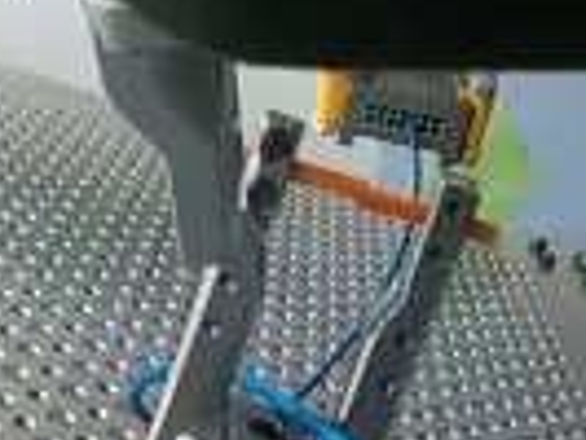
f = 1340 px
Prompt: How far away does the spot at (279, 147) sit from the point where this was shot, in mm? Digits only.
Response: 162

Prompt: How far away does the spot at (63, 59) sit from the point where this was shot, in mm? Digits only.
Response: 1223

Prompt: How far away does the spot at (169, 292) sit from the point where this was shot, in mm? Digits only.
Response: 567

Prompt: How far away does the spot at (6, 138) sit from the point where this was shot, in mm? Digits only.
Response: 693

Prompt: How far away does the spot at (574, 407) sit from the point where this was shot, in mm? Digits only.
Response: 597

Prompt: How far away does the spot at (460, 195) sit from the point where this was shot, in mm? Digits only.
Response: 179

